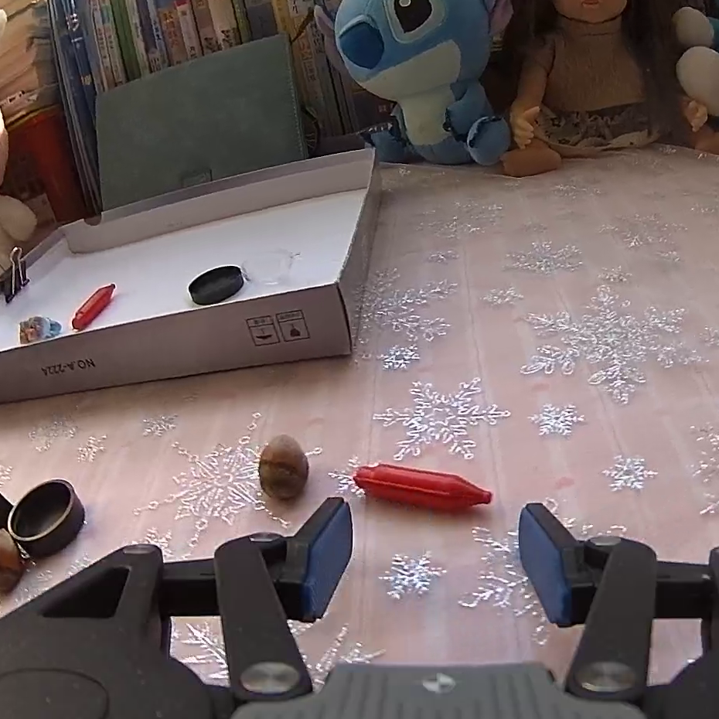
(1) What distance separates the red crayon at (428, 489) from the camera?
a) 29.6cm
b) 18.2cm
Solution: b)
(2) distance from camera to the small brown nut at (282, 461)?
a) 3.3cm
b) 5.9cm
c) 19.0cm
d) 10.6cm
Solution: c)
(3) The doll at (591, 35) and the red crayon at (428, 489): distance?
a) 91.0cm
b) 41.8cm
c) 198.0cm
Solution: b)
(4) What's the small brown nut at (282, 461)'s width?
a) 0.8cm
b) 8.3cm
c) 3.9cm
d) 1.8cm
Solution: d)
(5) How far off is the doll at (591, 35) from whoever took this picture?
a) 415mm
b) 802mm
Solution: a)
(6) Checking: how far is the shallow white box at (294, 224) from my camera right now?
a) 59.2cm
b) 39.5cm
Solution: b)
